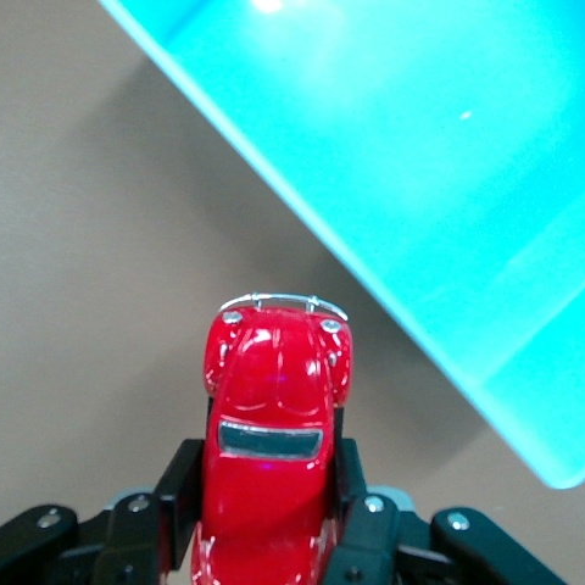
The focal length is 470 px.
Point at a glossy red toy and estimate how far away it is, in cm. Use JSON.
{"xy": [278, 356], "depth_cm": 13.4}
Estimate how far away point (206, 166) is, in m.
0.27
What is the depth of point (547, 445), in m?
0.27
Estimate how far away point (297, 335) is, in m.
0.14
